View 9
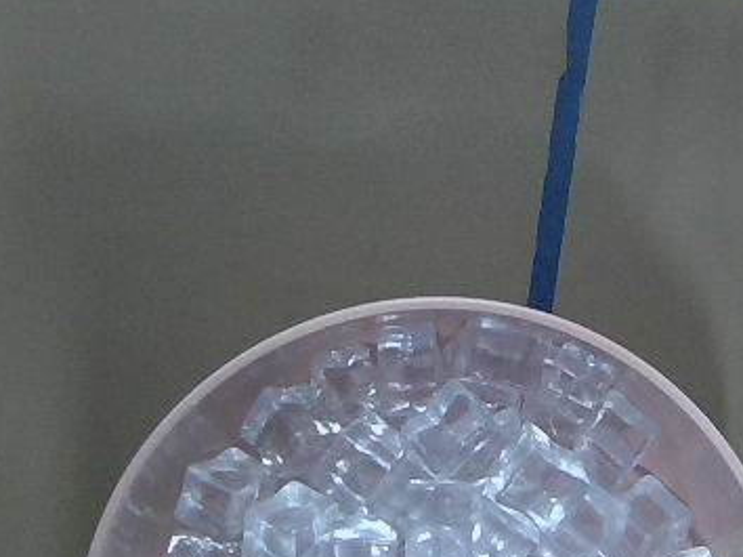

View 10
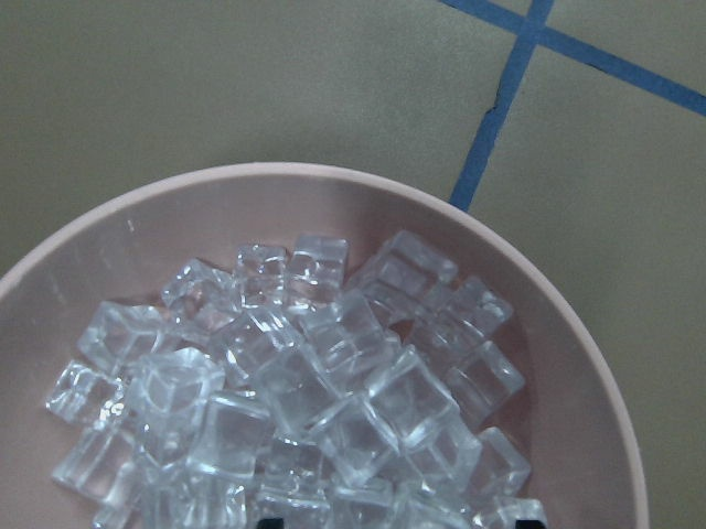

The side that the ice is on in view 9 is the left.
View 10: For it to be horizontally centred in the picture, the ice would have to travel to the right.
